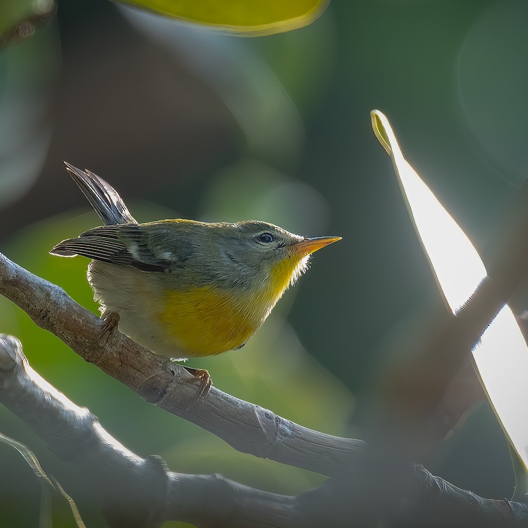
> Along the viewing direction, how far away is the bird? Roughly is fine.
Approximately 11 inches.
